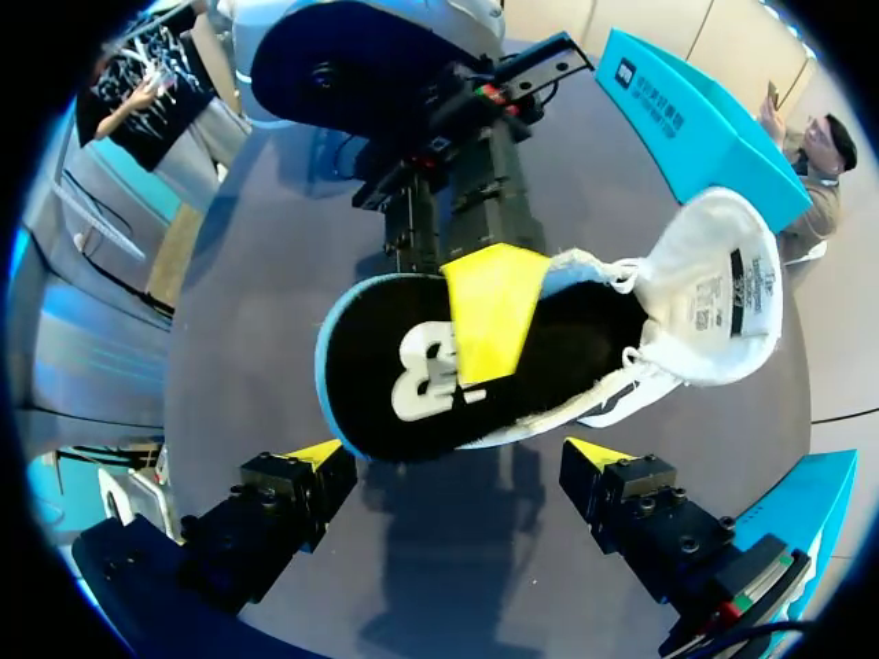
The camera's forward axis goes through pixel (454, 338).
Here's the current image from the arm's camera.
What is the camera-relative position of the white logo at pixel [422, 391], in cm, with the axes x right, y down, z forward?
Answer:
-1.1, 1.6, 8.2
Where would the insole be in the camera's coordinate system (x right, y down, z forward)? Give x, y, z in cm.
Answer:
-2.2, 1.2, 7.1
